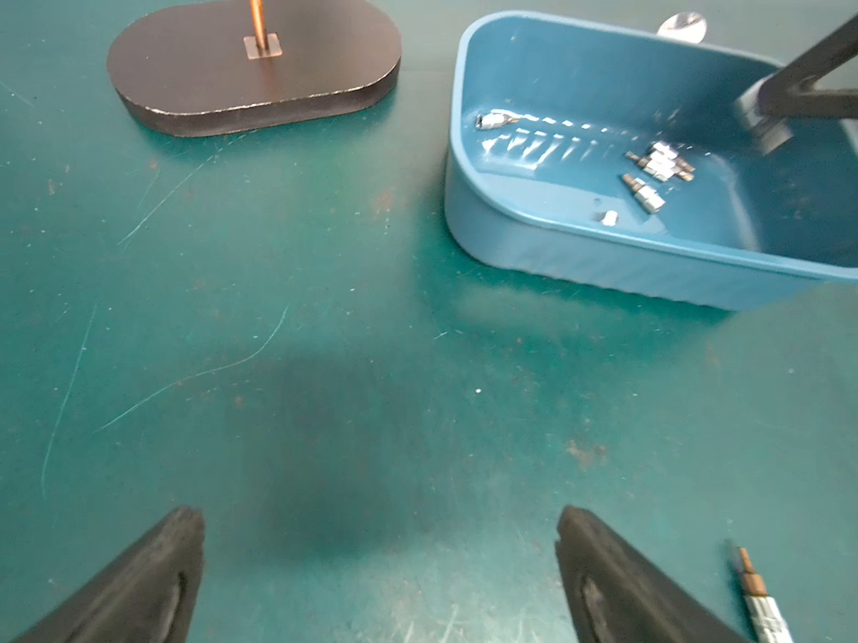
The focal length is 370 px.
gap between jaw tips and the shallow blue plastic storage box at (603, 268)?
0.183 metres.
